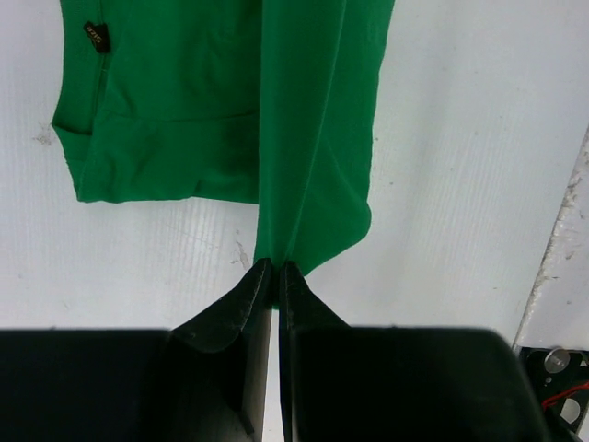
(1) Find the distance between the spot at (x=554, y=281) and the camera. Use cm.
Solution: Roughly 35.5 cm
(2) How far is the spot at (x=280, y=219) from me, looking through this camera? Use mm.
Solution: Roughly 152 mm
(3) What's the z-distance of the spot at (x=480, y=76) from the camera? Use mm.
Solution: Roughly 289 mm
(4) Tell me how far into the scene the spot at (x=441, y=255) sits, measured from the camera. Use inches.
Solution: Roughly 12.9 in
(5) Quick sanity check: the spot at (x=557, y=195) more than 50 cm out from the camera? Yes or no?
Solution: No
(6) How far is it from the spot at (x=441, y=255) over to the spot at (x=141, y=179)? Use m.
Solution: Roughly 0.262 m
